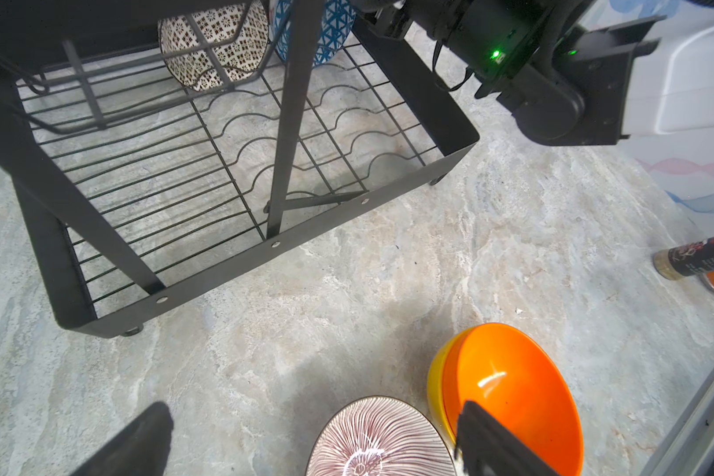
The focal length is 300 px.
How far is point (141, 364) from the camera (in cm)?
25.5
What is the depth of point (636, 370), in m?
0.34
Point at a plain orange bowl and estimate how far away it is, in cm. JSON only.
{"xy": [499, 371], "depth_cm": 25.9}
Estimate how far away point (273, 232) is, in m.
0.24
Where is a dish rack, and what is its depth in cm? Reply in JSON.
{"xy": [173, 184], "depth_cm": 31.1}
